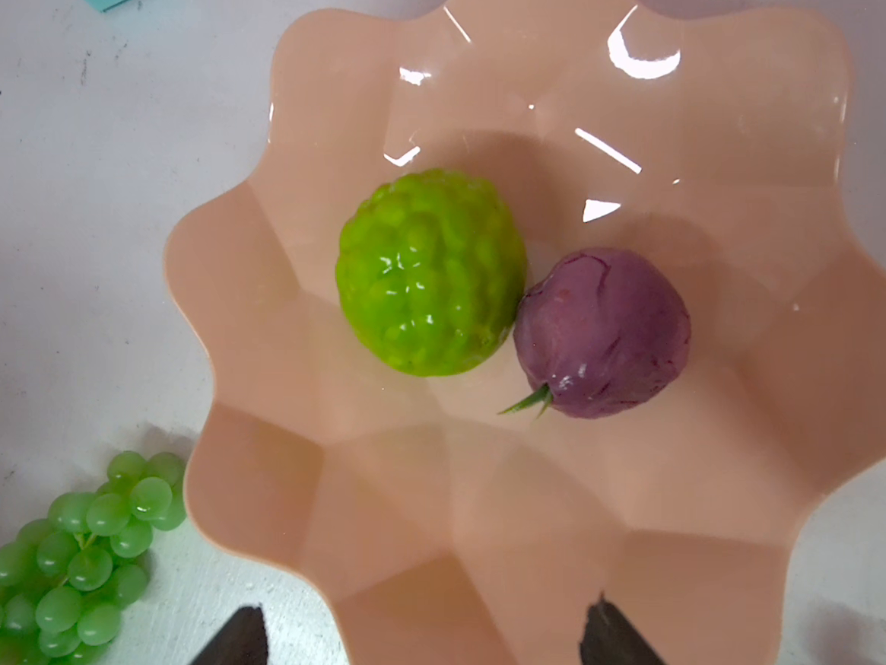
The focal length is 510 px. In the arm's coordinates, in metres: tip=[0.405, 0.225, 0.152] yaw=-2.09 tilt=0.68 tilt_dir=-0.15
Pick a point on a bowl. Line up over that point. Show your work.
Bowl: pixel (654, 132)
Going straight down, the gripper lands at: (500, 523)
Error right in the picture ≈ 0.063 m
Error up in the picture ≈ 0.138 m
Picture right, in the arm's axes = (cos(yaw), sin(yaw)) = (cos(-2.09), sin(-2.09)) = (-0.496, -0.868)
Picture up, in the arm's axes = (-sin(yaw), cos(yaw)) = (0.868, -0.496)
Move = error right · picture right + error up · picture up = 0.063 · (-0.496, -0.868) + 0.138 · (0.868, -0.496) = (0.089, -0.123) m
New position = tip + move = (0.405, 0.225) + (0.089, -0.123) = (0.494, 0.102) m
Distance to move = √(0.089² + (-0.123)²) = 0.152 m
Lined up already (within 0.02 m)? 0.152 ≥ 0.02, so no
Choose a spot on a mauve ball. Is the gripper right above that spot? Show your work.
Mauve ball: pixel (603, 326)
Going straight down, the gripper lands at: (500, 523)
Error right in the picture ≈ 0.039 m
Error up in the picture ≈ 0.065 m
Picture right, in the arm's axes = (cos(yaw), sin(yaw)) = (cos(-2.09), sin(-2.09)) = (-0.496, -0.868)
Picture up, in the arm's axes = (-sin(yaw), cos(yaw)) = (0.868, -0.496)
Move = error right · picture right + error up · picture up = 0.039 · (-0.496, -0.868) + 0.065 · (0.868, -0.496) = (0.037, -0.066) m
New position = tip + move = (0.405, 0.225) + (0.037, -0.066) = (0.442, 0.159) m
Distance to move = √(0.037² + (-0.066)²) = 0.076 m
Lined up (within 0.02 m)? 0.076 ≥ 0.02, so no
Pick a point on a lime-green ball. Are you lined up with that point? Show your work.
Lime-green ball: pixel (431, 249)
Going straight down, the gripper lands at: (500, 523)
Error right in the picture ≈ -0.014 m
Error up in the picture ≈ 0.090 m
Picture right, in the arm's axes = (cos(yaw), sin(yaw)) = (cos(-2.09), sin(-2.09)) = (-0.496, -0.868)
Picture up, in the arm's axes = (-sin(yaw), cos(yaw)) = (0.868, -0.496)
Move = error right · picture right + error up · picture up = -0.014 · (-0.496, -0.868) + 0.090 · (0.868, -0.496) = (0.085, -0.032) m
New position = tip + move = (0.405, 0.225) + (0.085, -0.032) = (0.490, 0.193) m
Distance to move = √(0.085² + (-0.032)²) = 0.091 m
Lined up (within 0.02 m)? 0.091 ≥ 0.02, so no
